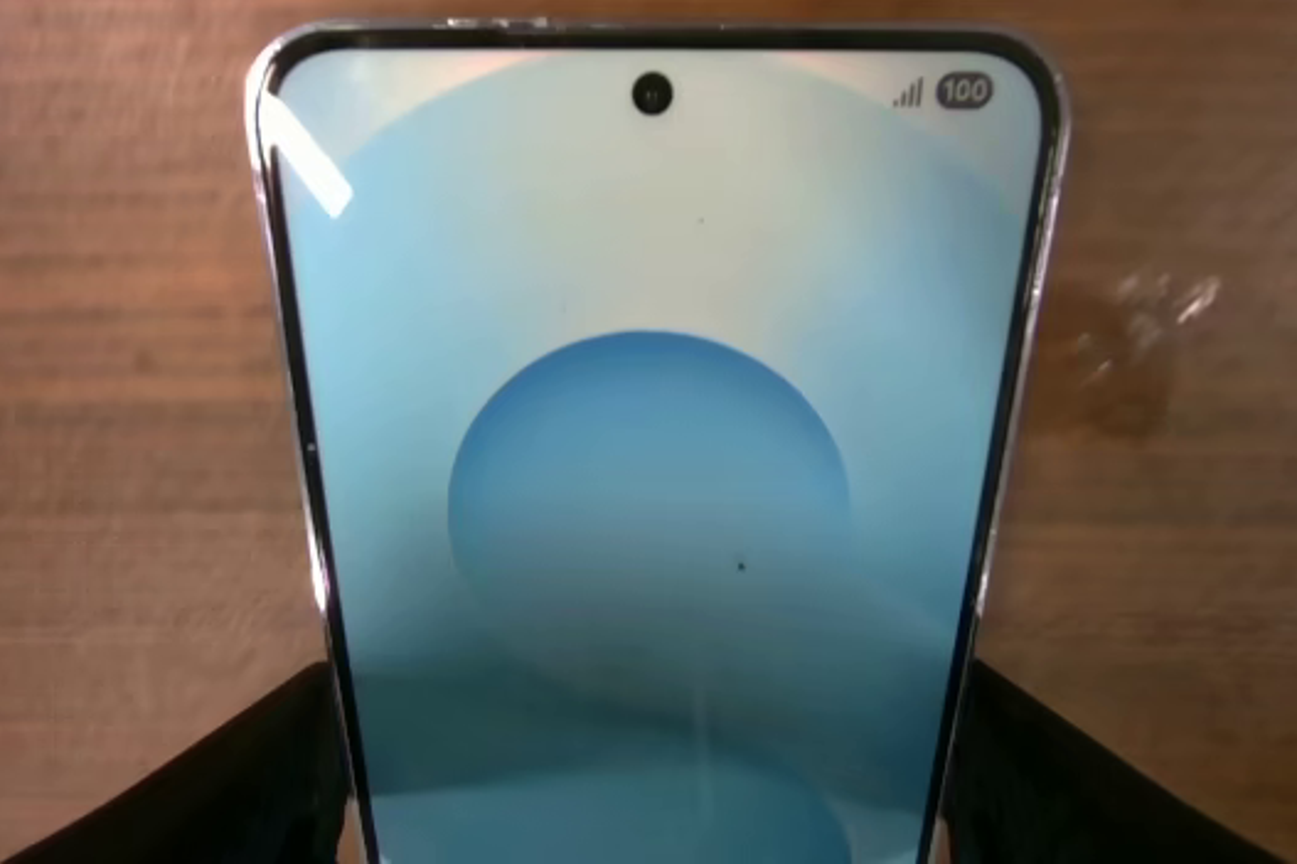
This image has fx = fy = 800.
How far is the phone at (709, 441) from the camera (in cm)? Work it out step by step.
Real span ≈ 7.2 cm
Edges: (299, 441), (1007, 441)
Span in pixels = 1007 - 299 = 708 px
Depth = focal length * real span / span in pixels = 800 * 7.2 / 708 = 8.1 cm
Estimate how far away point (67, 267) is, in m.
0.09
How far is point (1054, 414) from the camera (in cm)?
8.9
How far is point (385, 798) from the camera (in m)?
0.09
